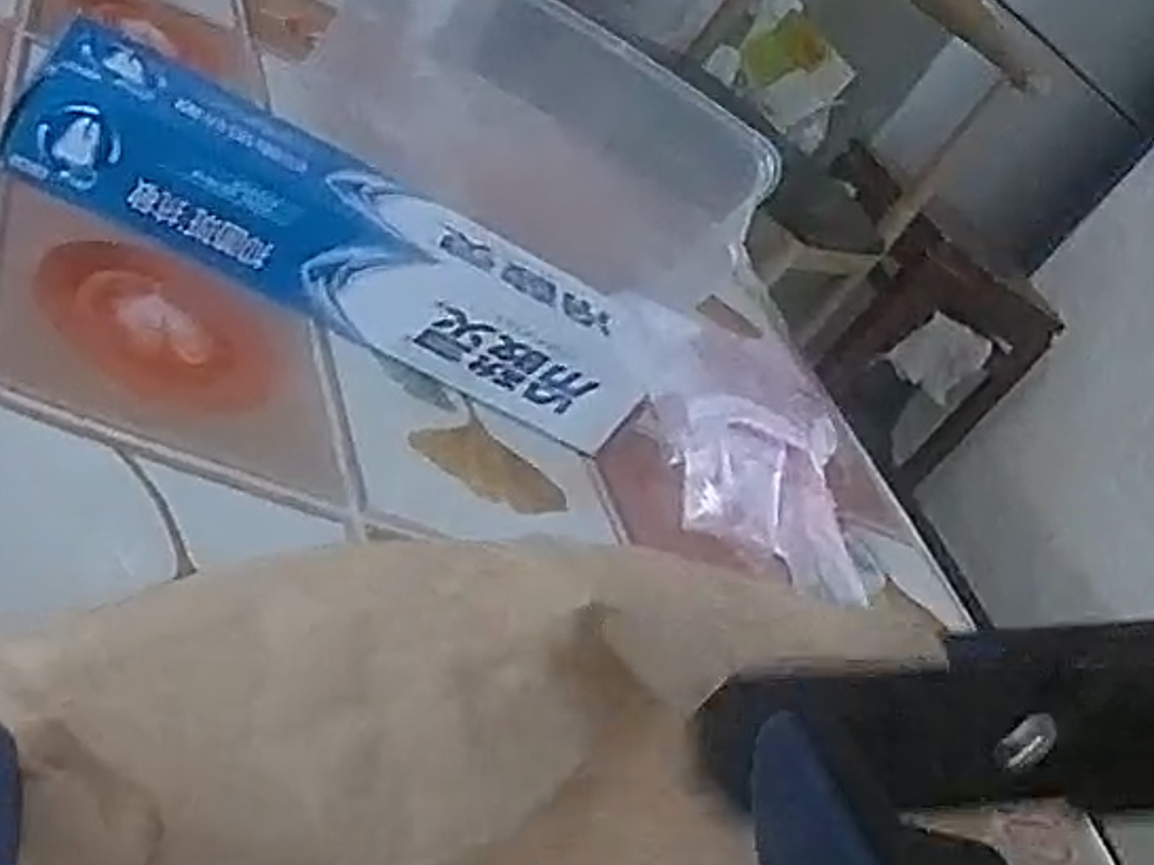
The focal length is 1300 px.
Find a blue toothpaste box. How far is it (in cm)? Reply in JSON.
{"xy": [113, 125], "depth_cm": 34.0}
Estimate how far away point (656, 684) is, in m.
0.16
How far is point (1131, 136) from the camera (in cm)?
212.4
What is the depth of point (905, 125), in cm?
207.1
